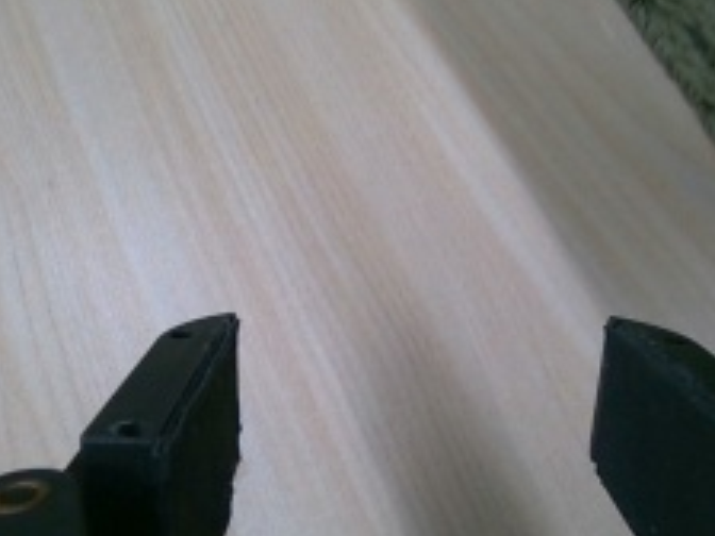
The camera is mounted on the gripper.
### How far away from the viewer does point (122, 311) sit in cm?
It's roughly 16.5 centimetres from the lens.

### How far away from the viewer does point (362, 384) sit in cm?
It's roughly 15.0 centimetres from the lens.

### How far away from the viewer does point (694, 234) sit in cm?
It's roughly 15.0 centimetres from the lens.

